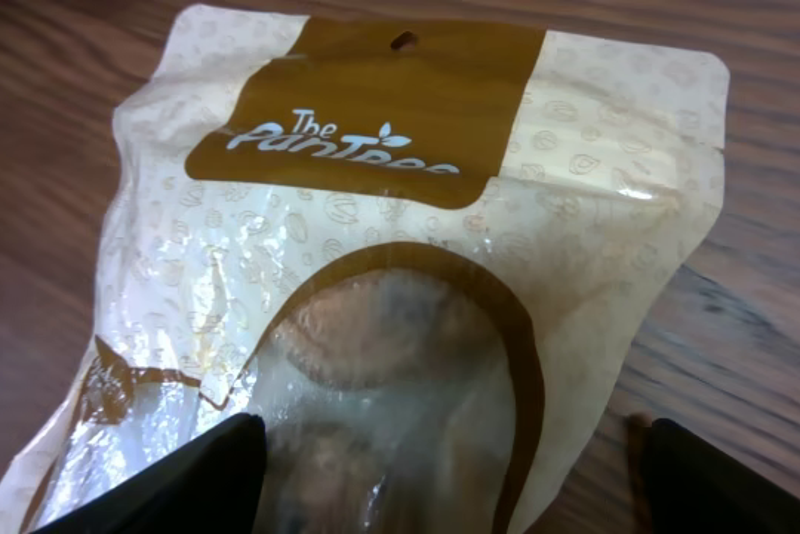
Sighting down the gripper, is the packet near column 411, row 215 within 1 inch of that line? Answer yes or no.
no
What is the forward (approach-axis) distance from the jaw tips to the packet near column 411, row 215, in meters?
0.019
